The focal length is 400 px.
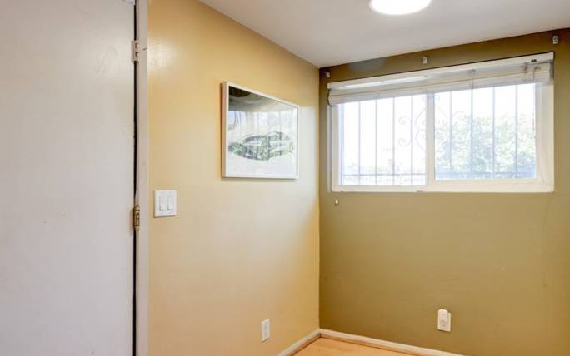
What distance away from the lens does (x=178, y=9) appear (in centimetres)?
207

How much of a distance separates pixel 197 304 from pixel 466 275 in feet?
6.04

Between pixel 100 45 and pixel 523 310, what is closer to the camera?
pixel 100 45

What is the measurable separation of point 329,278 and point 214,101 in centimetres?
181

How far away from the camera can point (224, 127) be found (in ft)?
7.65

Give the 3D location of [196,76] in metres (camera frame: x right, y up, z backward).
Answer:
(-0.47, 0.54, -2.17)

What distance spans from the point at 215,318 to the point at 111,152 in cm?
111

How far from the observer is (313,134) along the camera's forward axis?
332cm

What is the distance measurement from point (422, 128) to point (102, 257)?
2.31 meters

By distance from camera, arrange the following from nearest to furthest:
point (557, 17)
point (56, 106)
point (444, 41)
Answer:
point (56, 106), point (557, 17), point (444, 41)

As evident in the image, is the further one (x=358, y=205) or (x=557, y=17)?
(x=358, y=205)

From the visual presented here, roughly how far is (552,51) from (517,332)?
1.85m

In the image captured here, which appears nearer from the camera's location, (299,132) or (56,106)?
(56,106)

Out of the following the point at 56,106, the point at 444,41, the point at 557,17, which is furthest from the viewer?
the point at 444,41

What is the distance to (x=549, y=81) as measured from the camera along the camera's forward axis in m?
2.54

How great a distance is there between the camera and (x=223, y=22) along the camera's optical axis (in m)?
2.38

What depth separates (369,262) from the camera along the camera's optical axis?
3146 millimetres

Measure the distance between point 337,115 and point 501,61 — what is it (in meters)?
1.27

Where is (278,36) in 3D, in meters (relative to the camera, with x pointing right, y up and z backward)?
(-0.04, 0.94, -2.69)

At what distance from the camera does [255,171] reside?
8.49ft

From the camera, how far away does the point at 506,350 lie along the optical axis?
104 inches

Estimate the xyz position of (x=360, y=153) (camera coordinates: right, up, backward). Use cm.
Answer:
(62, 20, -326)

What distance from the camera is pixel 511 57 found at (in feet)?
8.67
